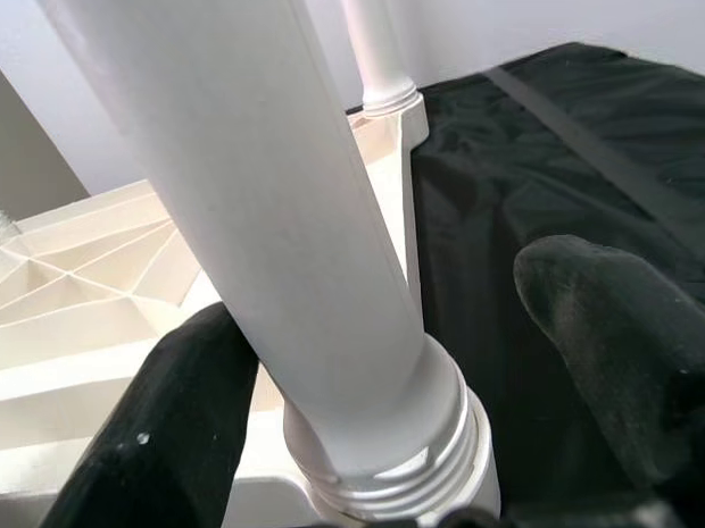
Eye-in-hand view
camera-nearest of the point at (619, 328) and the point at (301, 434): the point at (619, 328)
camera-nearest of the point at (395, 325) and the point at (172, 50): the point at (172, 50)
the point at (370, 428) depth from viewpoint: 3.6in
